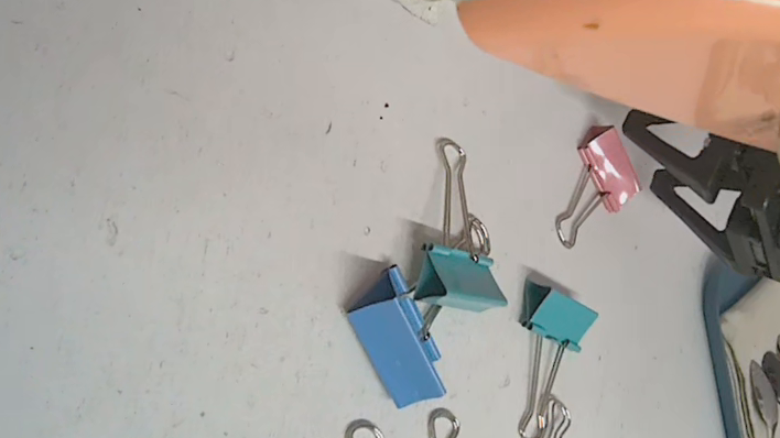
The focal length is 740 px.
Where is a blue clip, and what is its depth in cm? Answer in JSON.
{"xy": [385, 316], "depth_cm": 32.1}
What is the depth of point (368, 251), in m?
0.342
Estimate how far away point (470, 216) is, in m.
0.397
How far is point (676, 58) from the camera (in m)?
0.151
